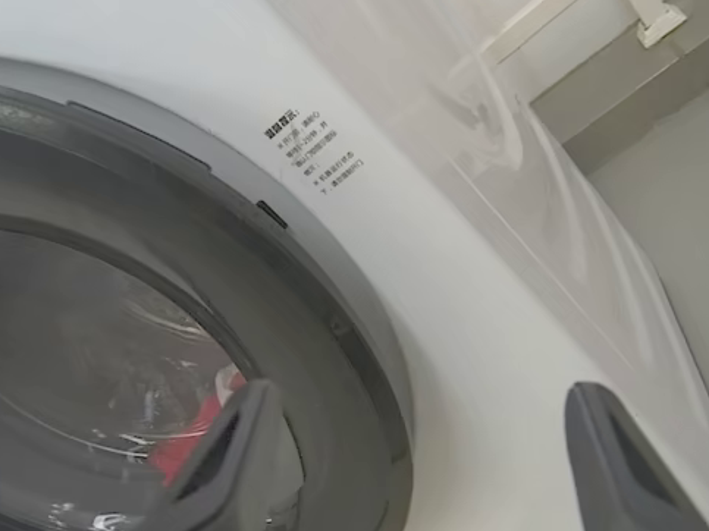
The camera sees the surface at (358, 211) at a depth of 39.3 centimeters.
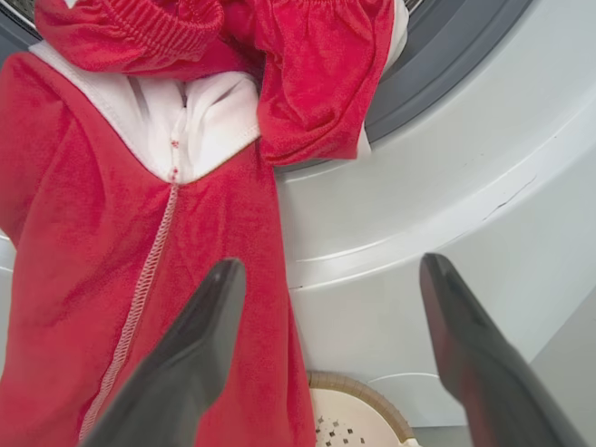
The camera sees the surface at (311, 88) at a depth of 20.1 centimeters.
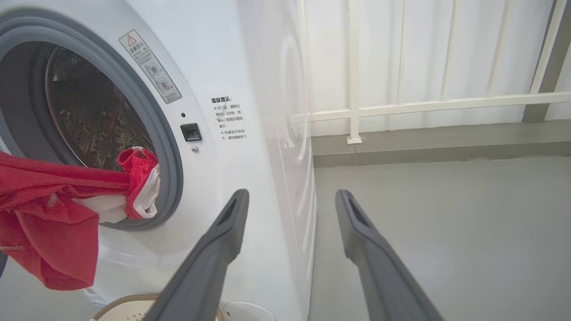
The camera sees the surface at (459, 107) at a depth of 97.5 centimeters.
